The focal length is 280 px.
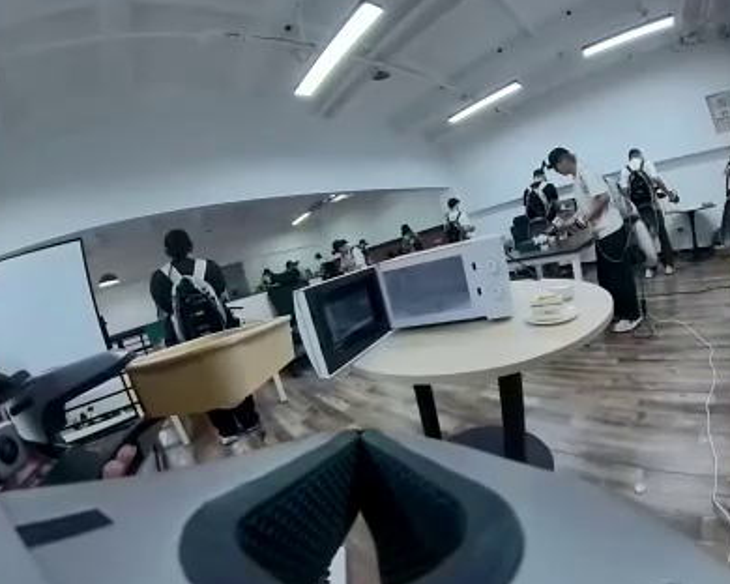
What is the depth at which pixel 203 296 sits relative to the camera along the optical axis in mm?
1687

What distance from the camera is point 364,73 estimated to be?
3070mm

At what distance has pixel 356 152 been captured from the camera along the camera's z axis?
13.672 feet

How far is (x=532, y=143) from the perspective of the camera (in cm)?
418.4

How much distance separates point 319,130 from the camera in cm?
378.3

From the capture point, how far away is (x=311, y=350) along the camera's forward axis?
0.706 meters

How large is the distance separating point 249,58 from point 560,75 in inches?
178.75

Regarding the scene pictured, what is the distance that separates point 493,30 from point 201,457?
17.305ft

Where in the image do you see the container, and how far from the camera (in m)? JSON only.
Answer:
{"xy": [210, 365], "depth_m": 0.183}

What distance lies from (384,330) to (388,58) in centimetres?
348.8

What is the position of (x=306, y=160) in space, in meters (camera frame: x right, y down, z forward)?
(-0.817, -1.821, 3.636)

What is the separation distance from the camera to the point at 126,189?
2.329 metres

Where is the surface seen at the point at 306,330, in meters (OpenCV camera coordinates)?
(-0.148, 0.097, 0.699)

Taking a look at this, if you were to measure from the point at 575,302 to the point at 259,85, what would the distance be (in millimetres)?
3995

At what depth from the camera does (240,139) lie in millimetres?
3096

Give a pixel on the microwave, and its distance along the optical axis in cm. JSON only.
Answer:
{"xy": [412, 294], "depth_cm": 92.9}

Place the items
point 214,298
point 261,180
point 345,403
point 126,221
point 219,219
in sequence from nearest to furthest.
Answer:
point 214,298 → point 345,403 → point 126,221 → point 261,180 → point 219,219

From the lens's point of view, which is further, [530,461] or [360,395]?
[360,395]

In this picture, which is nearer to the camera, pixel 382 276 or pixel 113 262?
pixel 382 276
